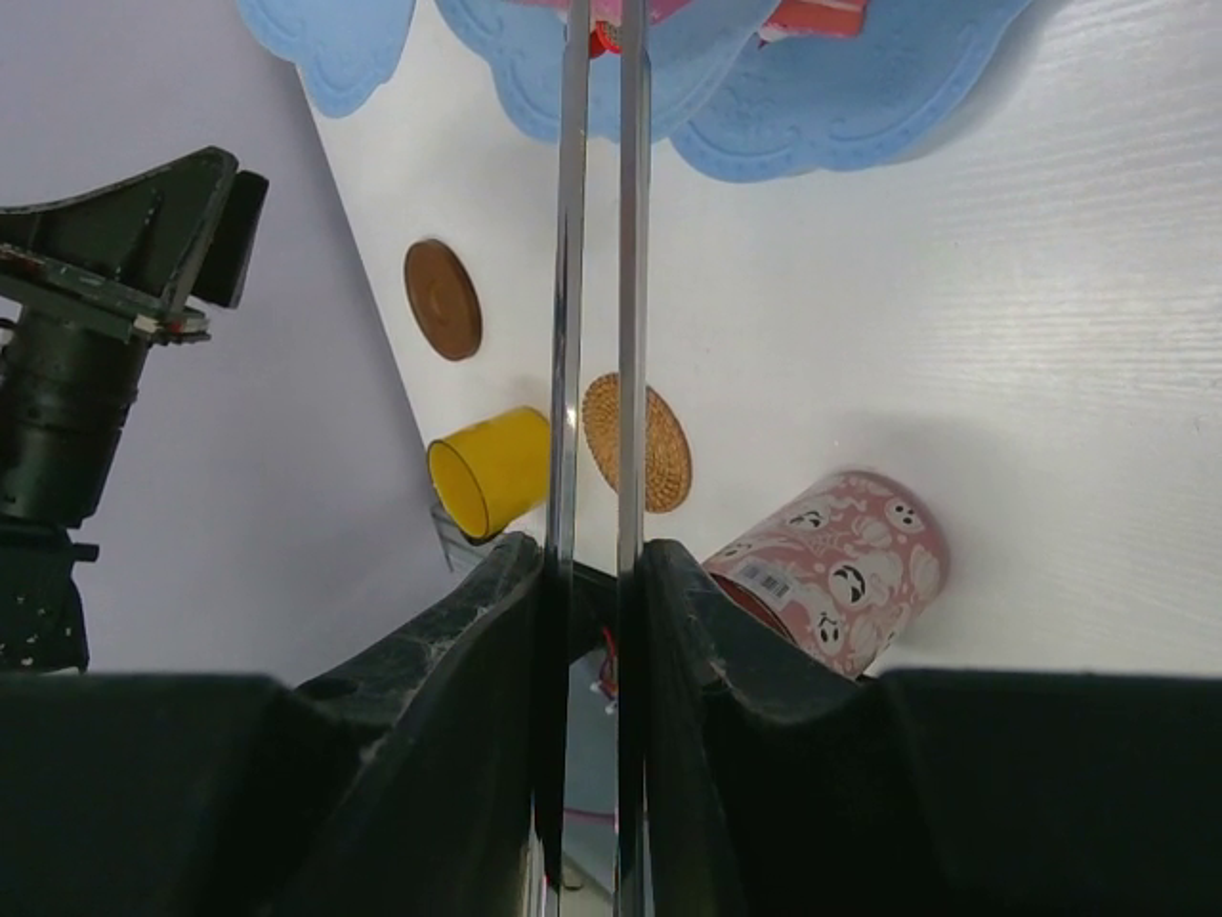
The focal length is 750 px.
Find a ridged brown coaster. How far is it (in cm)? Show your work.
Location: (443, 297)
Edges: (420, 243), (466, 358)
Size in the image = √((466 - 420)² + (358 - 243)²) = 124 px
Actual size ≈ 10.6 cm
Depth = focal length × actual size / size in the image = 750 × 10.6 / 124 = 64.1 cm
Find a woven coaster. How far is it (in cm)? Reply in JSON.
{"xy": [669, 457], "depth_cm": 51.1}
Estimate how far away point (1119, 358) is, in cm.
28.2
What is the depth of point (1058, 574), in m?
0.337
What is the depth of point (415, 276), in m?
0.676
